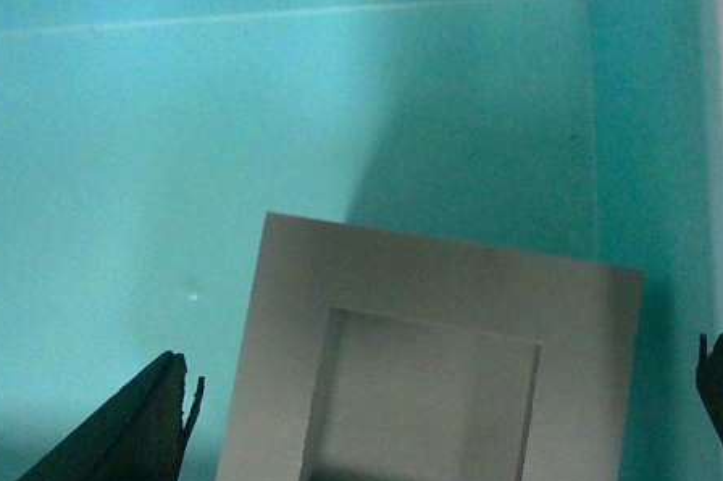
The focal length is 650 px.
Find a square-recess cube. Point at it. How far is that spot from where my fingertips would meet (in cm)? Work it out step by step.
Where the fingertips would meet: pixel (416, 357), depth ≈ 10.0 cm
Square-recess cube: pixel (426, 418), depth ≈ 16.1 cm
Ahead = object depth - fingertip depth = 16.1 - 10.0 = 6.1 cm
Right of the fingertips ≈ 0.7 cm
Down from the fingertips ≈ 2.9 cm
Straight-line distance = sqrt(ahead^2 + right^2 + down^2) = sqrt(6.1^2 + 0.7^2 + 2.9^2) = 6.8 cm
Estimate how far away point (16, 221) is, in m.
0.272
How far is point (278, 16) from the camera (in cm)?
26.0
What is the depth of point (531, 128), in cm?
23.5
